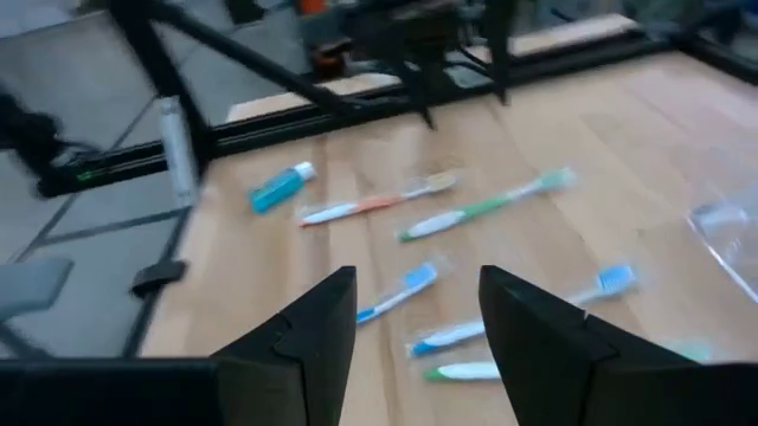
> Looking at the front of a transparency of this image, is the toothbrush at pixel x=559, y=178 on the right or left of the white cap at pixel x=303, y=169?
right
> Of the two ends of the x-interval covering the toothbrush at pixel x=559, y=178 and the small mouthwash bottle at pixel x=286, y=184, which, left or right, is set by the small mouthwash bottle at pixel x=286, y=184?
left
